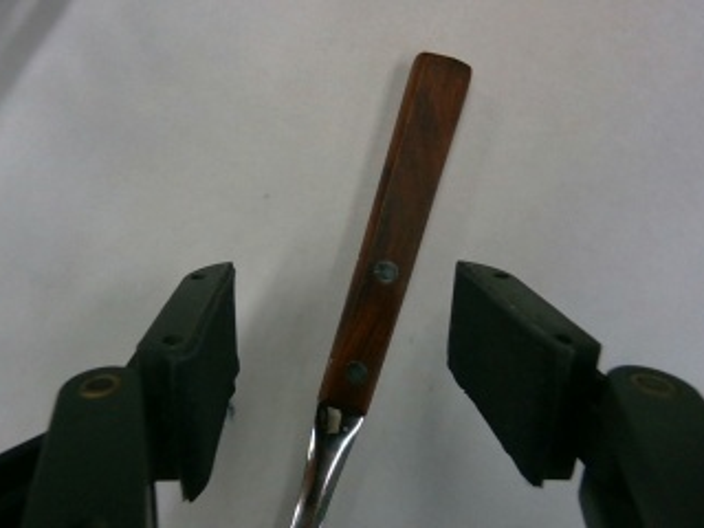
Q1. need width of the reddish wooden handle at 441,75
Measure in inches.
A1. 0.6 in

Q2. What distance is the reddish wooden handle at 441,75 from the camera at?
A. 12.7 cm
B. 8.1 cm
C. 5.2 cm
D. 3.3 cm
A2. A. 12.7 cm

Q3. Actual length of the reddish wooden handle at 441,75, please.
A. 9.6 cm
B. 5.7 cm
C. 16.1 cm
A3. A. 9.6 cm

